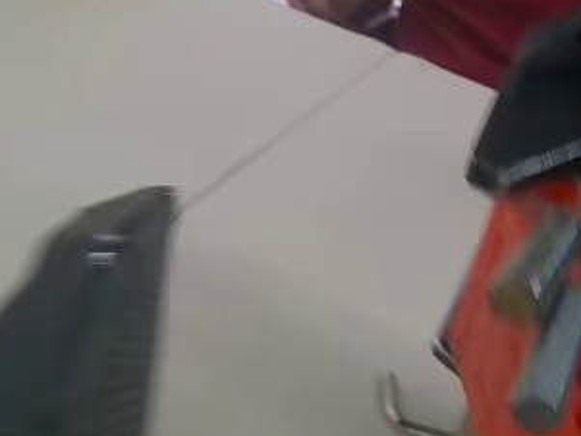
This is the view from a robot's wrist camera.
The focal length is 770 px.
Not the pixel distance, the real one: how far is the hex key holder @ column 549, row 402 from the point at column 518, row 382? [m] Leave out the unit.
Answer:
0.004
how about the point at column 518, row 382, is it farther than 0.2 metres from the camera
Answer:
nope
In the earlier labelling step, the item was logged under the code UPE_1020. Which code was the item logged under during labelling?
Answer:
The item was logged under the code UPE_1020.
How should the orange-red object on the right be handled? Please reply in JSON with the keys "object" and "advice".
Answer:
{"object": "orange-red object with metal rods", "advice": "Grip it by the orange-red body and keep clear of the metal pieces sticking out, so they don't snag or bend."}
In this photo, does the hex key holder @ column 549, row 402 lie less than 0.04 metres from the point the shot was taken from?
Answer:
nope
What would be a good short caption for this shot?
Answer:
A gripper's-eye view of an orange-red object with metal rods over a pale surface.
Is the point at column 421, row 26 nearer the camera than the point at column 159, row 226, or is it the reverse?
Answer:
point at column 159, row 226
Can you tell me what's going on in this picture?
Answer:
A blurry close-up shows dark gripper fingers at the left and right, an orange-red object with metal rods at the right, and a person's dark red sleeve at the top, against a pale surface.
